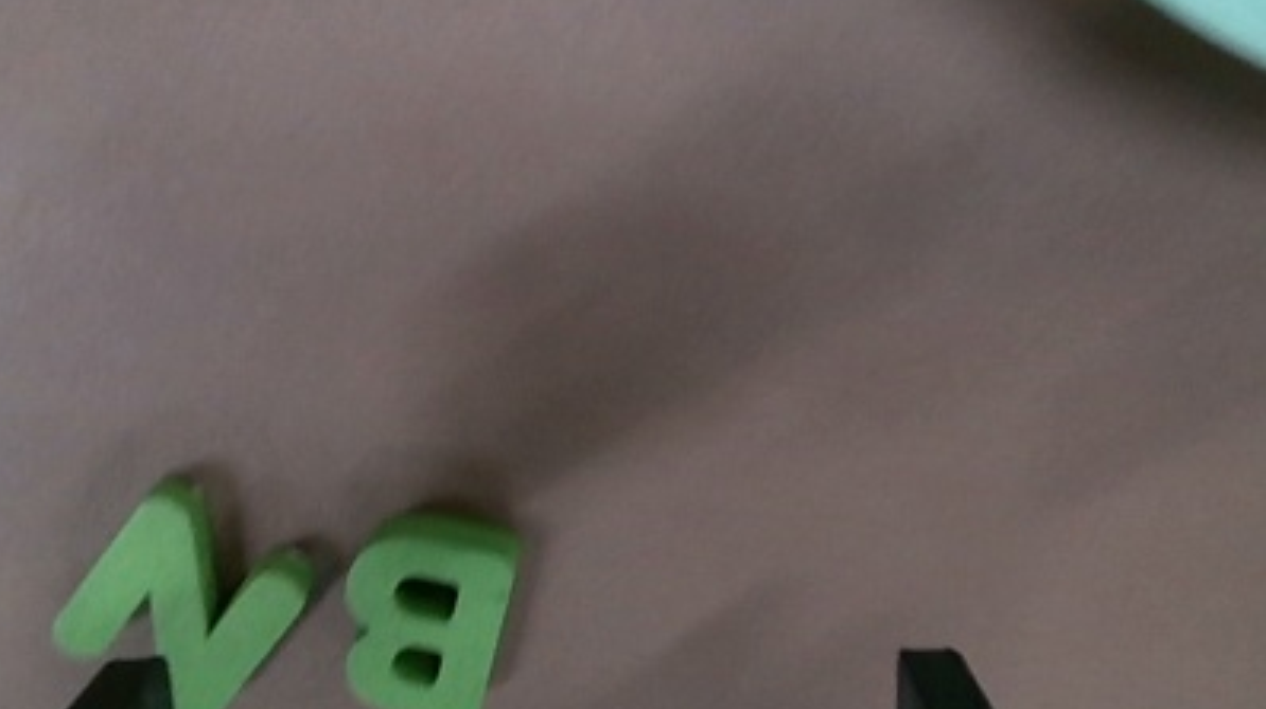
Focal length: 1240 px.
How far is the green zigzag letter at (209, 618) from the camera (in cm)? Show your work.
Real size ≈ 3.0 cm
Edge pixels: (105, 553), (269, 657)
Size in the image = √((269 - 105)² + (657 - 553)²) = 194 px
Depth = focal length × real size / size in the image = 1240 × 3.0 / 194 = 19.2 cm
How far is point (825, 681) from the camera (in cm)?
20.1
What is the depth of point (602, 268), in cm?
18.5
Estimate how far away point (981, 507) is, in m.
0.19
